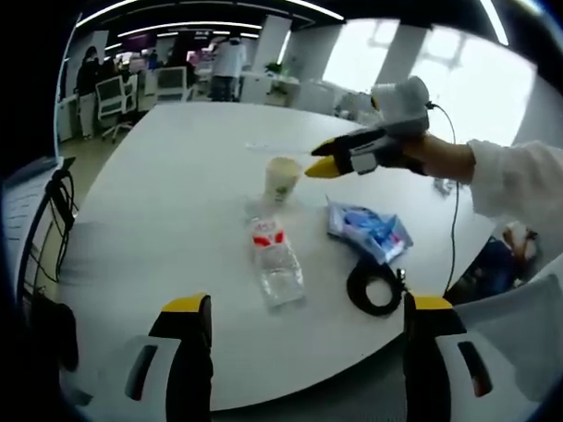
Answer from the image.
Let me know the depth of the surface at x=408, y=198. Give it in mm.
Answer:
577mm.
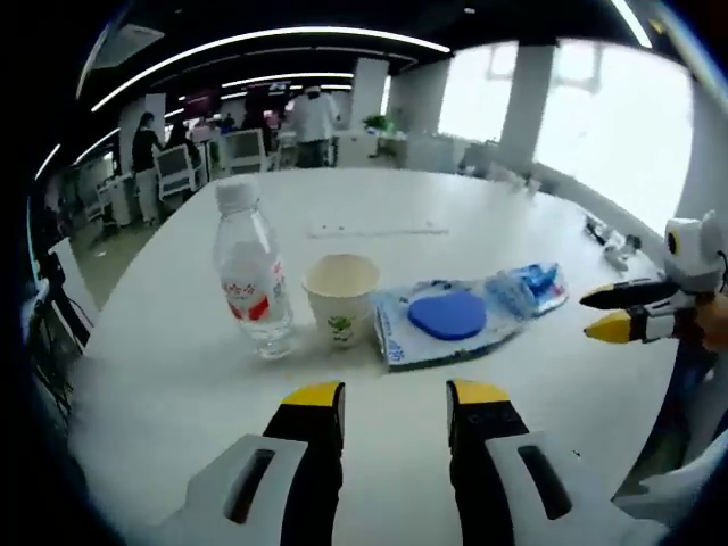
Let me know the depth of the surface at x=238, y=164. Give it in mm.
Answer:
1938mm.
